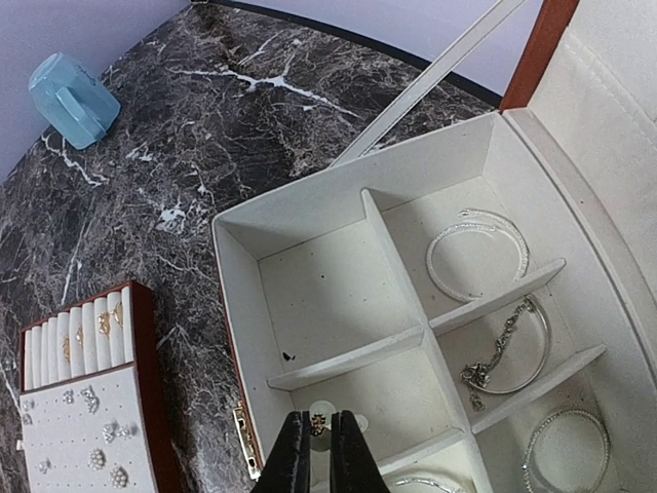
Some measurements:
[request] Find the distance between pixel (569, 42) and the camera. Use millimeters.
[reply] About 119 millimeters.
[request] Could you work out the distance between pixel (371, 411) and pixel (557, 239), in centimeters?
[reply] About 13.3 centimeters.
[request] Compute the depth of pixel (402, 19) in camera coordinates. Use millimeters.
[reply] About 277 millimeters.
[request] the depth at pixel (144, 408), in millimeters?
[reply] About 185 millimeters.
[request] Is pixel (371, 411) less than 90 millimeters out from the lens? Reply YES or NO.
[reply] NO.
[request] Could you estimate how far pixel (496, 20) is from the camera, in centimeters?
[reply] About 11.1 centimeters.
